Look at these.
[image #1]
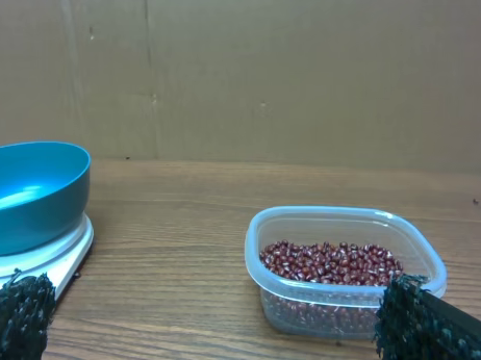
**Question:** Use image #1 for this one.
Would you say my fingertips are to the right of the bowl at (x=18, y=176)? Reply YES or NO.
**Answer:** YES

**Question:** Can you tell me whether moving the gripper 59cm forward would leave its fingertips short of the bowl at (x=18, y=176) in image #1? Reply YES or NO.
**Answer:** NO

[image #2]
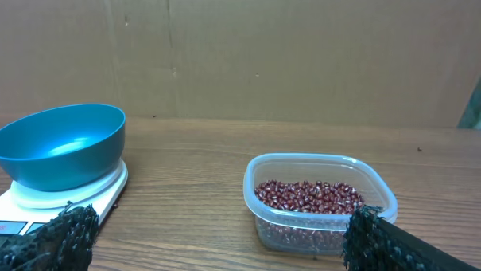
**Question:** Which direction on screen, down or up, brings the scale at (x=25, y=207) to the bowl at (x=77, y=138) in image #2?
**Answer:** up

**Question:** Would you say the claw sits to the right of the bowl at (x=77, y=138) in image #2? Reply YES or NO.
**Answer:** YES

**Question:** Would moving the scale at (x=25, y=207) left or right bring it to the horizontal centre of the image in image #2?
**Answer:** right

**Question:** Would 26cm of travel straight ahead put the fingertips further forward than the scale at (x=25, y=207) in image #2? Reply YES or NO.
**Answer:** YES

